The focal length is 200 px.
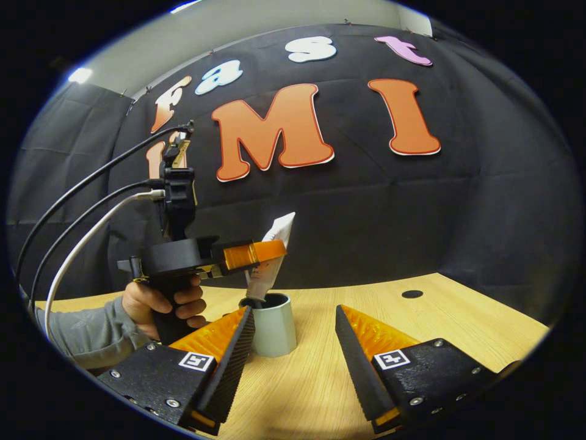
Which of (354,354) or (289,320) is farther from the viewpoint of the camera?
(289,320)

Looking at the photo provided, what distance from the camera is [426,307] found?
26.2 cm

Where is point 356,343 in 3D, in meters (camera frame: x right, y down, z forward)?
(0.034, 0.075, 0.082)

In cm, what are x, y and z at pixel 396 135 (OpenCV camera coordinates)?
(26.1, -24.5, 40.4)

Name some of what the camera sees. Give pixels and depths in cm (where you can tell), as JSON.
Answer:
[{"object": "wooden desktop", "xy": [448, 324]}, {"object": "tube", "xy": [262, 278]}, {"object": "grey sleeve", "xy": [82, 333]}, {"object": "pale cup", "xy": [274, 330], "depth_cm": 21.7}]

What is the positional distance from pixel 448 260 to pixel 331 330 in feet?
1.360

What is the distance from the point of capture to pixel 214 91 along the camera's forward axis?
511 millimetres

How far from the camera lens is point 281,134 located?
0.478 m

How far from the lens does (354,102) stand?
416 mm

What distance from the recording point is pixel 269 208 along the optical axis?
20.67 inches

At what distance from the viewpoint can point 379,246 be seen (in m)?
0.471

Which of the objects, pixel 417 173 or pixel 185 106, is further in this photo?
pixel 185 106

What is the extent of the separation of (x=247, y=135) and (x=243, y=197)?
20.3cm

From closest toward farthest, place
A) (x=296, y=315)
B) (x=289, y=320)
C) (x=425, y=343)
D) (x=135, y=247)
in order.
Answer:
(x=425, y=343), (x=289, y=320), (x=296, y=315), (x=135, y=247)

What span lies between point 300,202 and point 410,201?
0.288 meters

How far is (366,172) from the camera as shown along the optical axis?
0.449m

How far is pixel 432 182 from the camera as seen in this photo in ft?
1.323

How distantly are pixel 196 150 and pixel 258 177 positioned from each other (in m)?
0.258
